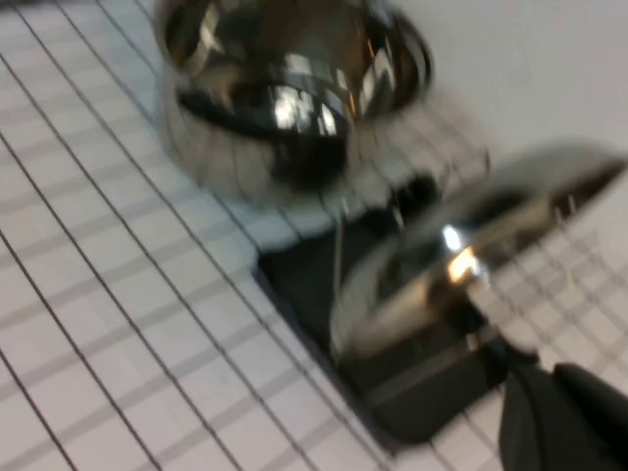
Operator: Give me the range from the camera to the spot at pixel (357, 455).
Robot: 41.7 centimetres
Operator: How much distance separates the camera from the lid near (461, 255)?
Robot: 30.3 centimetres
Operator: What's the range from the camera to the spot at pixel (317, 73)?
Robot: 59.5 centimetres
Operator: Give the depth of the spot at pixel (344, 279) relative to the camera.
Robot: 49.7 centimetres
Operator: Which one is more in the foreground, the spot at pixel (137, 50) or the spot at pixel (130, 344)?
Robot: the spot at pixel (130, 344)
Operator: Estimate depth: the spot at pixel (596, 138).
Robot: 57.9 centimetres
Operator: Report the depth value at the spot at pixel (566, 457).
Robot: 8.2 centimetres
Operator: Give an estimate of the distance between the lid near (461, 255) and the spot at pixel (344, 279).
Robot: 20.1 centimetres
